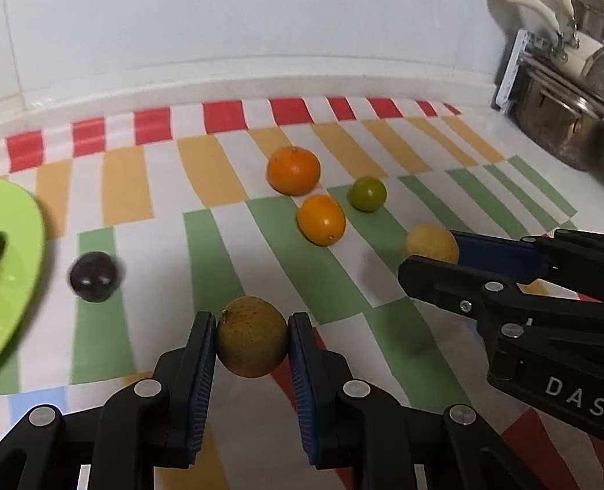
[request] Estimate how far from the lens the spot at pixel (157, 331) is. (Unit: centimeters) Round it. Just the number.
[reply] 18
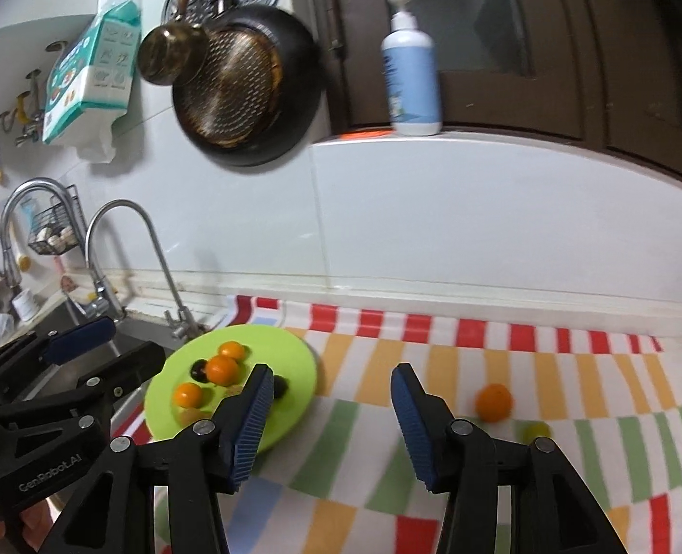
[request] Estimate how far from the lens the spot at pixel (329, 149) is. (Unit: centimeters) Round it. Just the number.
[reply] 34
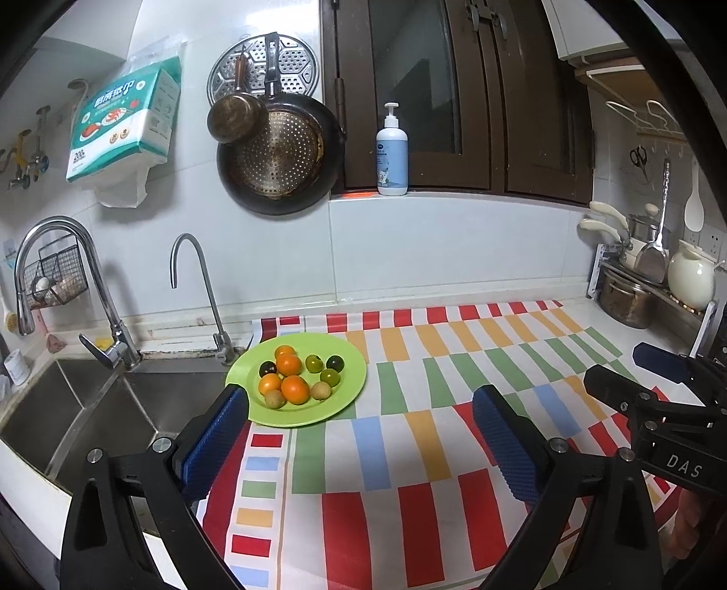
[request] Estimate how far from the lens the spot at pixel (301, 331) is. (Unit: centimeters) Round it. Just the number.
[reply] 56
